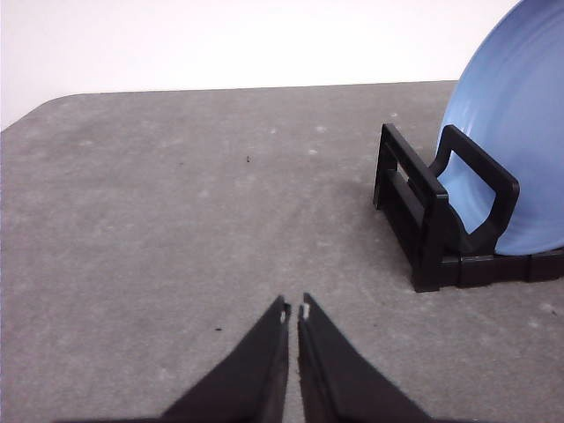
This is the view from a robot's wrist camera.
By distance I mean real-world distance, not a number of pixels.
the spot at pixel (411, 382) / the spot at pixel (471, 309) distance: 7.5 centimetres
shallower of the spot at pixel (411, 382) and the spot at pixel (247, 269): the spot at pixel (411, 382)
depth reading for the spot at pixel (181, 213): 37.4 centimetres
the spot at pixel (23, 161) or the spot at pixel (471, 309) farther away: the spot at pixel (23, 161)
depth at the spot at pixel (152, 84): 69.3 centimetres
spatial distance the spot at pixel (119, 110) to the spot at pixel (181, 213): 33.4 centimetres
